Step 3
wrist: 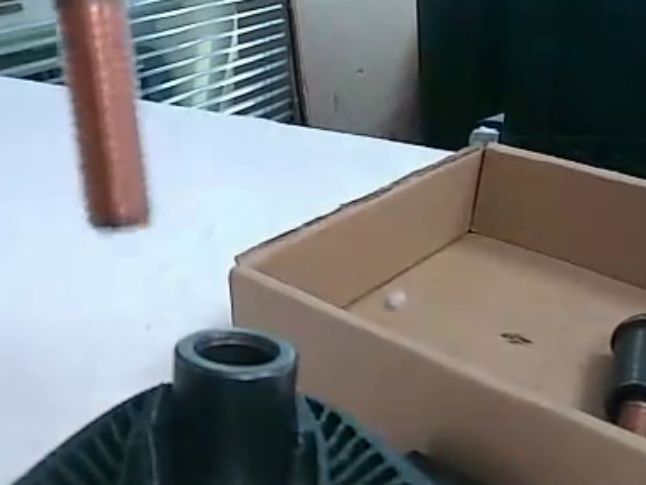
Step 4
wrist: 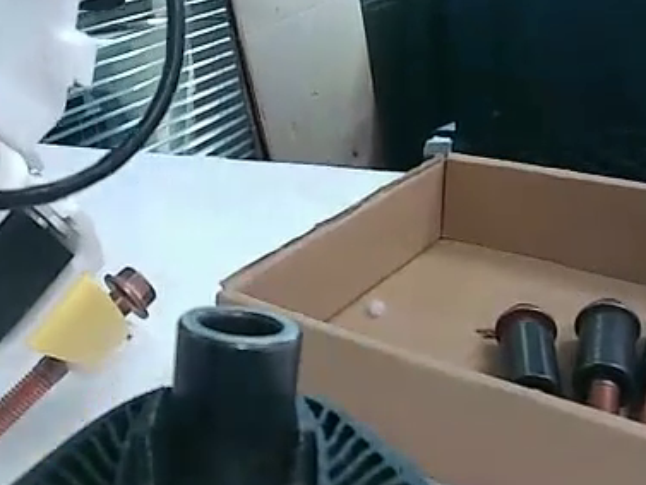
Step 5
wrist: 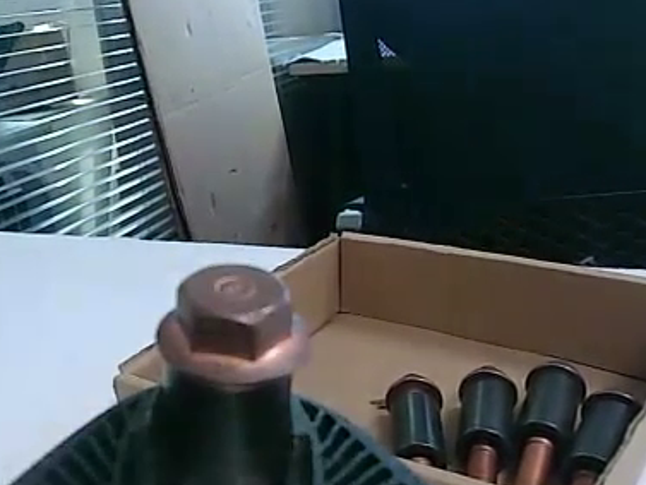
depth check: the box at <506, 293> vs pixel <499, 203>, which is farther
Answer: pixel <499, 203>
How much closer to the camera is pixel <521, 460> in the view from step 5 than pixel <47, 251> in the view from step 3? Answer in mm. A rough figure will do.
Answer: 122
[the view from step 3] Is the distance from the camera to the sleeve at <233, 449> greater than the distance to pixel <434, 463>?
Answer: No.
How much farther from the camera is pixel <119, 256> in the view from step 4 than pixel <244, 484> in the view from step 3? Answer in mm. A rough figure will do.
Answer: 329
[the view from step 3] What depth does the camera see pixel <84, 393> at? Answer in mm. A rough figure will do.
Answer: 277
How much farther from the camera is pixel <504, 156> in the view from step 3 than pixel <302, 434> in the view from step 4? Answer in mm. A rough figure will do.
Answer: 251
